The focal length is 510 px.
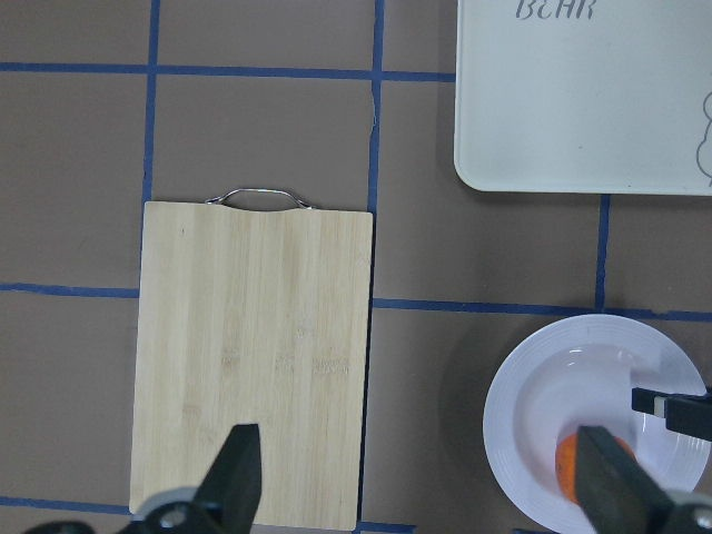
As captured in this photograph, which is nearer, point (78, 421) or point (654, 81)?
point (654, 81)

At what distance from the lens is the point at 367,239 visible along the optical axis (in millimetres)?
541

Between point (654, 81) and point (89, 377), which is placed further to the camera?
point (89, 377)

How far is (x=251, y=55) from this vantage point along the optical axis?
550 mm

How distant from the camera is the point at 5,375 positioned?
569 millimetres

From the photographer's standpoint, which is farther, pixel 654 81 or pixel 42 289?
pixel 42 289

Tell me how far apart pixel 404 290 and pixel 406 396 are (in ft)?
0.370

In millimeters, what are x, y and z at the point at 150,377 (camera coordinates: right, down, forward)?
(-227, 121, 556)

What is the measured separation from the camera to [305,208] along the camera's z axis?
548mm

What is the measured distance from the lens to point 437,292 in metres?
0.545

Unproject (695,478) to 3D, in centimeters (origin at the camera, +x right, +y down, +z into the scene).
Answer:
(33.3, 21.2, 50.9)

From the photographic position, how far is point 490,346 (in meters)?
0.544

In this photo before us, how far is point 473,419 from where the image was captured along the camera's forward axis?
54.7cm

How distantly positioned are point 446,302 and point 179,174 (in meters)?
0.318

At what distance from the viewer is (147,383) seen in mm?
557

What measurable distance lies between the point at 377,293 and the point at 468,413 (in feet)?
0.526

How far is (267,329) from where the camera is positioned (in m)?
0.548

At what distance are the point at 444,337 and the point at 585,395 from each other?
157 mm

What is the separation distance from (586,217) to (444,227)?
14.8 centimetres

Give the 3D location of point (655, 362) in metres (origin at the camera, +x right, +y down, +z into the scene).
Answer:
(0.293, 0.095, 0.509)

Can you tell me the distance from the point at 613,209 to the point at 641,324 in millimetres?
120
